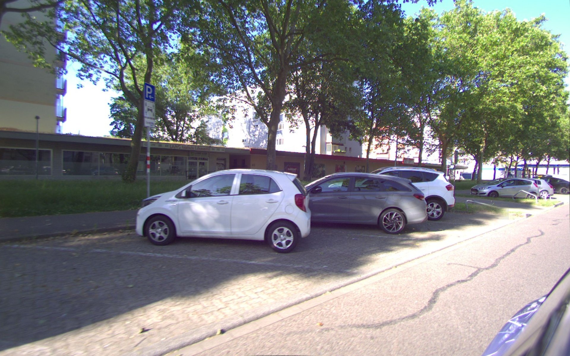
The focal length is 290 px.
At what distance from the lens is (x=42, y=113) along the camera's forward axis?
2346cm

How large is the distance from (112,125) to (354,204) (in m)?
59.0

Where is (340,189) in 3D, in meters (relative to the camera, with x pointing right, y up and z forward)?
(1.78, -0.44, 8.87)

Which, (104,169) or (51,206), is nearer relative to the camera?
(51,206)

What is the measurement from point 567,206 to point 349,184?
1576cm

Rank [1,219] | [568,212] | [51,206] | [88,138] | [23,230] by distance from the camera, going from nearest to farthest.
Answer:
[23,230]
[1,219]
[51,206]
[568,212]
[88,138]

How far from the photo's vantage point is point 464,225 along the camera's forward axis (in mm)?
8763

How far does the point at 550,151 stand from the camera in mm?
60195

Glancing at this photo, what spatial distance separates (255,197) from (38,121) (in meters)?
26.2

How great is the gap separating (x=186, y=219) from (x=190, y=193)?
481 millimetres

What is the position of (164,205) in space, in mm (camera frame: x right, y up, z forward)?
(-2240, -565, 5670)

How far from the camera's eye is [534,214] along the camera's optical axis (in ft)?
38.7

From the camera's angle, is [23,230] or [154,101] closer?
[23,230]

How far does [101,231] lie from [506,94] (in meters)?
29.7

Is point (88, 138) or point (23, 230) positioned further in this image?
point (88, 138)

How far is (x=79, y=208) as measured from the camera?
8.43 metres

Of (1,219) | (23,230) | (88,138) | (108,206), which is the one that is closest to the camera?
(23,230)

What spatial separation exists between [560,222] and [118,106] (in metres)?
59.9

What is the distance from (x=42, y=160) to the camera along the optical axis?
22036 mm

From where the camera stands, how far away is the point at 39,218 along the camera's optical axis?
7.22m

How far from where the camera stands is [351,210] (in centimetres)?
755

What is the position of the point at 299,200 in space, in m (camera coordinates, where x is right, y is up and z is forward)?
(0.34, -0.46, 5.35)

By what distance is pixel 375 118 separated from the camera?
128 feet
